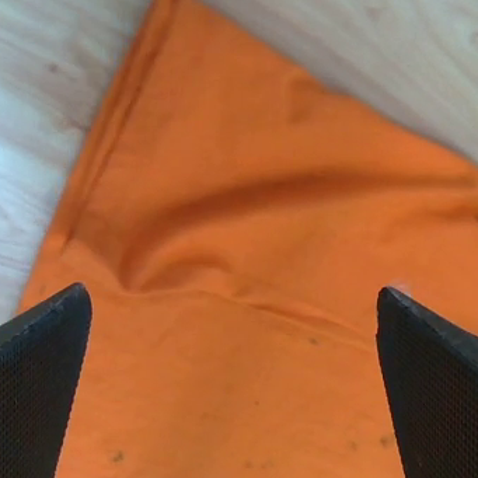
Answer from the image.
Measured along the approach axis, the fingertips are short of the orange cloth at [243, 206] by 97 mm.
To line the gripper up with the orange cloth at [243, 206], it needs to move 4 mm right.
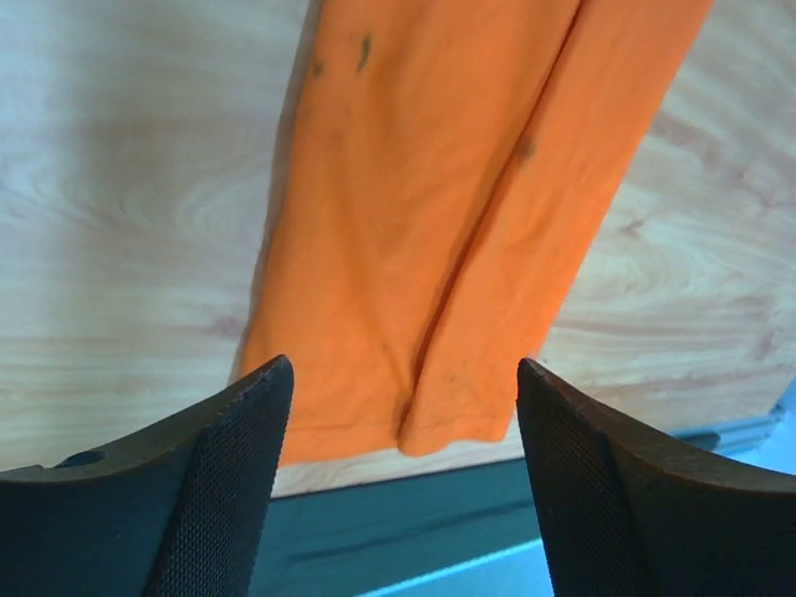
Measured along the approach axis, the fingertips are short of the orange t-shirt at [468, 133] by 126 mm.
To line the gripper up with the orange t-shirt at [468, 133], it needs to move 29 mm right.
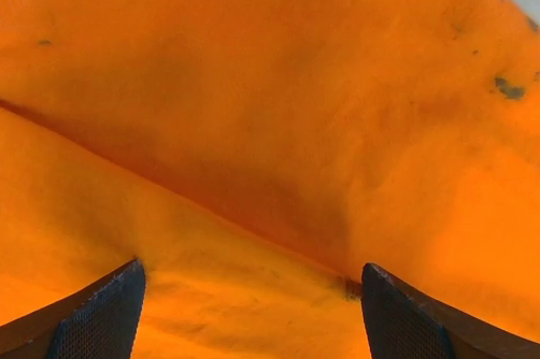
Measured along the approach axis, the fingertips are short of the orange cloth at [258, 125] by 26 mm.
To line the gripper up with the orange cloth at [258, 125], it needs to move 2 mm right.
